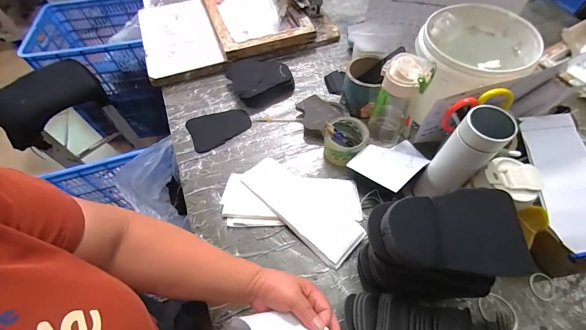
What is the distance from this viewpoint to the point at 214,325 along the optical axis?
1.506 ft

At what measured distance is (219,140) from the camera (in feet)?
2.186

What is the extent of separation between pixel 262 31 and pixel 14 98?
923 millimetres

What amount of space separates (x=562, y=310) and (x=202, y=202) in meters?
0.655

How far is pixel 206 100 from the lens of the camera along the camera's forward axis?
743 mm

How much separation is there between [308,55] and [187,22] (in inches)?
15.10

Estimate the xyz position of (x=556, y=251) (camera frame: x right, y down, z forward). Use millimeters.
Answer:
(412, 136, 439)

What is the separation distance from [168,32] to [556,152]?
3.238 feet

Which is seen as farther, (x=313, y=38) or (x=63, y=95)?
(x=63, y=95)

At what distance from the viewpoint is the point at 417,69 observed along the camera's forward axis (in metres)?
0.483

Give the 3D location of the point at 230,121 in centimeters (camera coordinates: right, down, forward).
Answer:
(-15.4, -10.6, 69.3)

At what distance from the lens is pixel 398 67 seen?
19.12 inches

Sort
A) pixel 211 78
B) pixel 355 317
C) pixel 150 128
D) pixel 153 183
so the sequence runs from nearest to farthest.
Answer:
pixel 355 317
pixel 211 78
pixel 153 183
pixel 150 128

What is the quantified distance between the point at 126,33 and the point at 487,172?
1.441 metres

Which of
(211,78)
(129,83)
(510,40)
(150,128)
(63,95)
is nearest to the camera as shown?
(510,40)

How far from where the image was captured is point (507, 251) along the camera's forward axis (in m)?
0.308

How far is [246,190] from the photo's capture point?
23.02 inches

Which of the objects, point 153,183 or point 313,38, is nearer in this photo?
point 313,38

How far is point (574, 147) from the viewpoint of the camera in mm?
496

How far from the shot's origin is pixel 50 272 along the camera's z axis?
213 millimetres

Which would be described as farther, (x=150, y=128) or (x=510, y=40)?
(x=150, y=128)

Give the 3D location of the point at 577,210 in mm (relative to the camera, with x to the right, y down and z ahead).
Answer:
(468, 75, 463)

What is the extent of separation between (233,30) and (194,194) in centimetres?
65.0
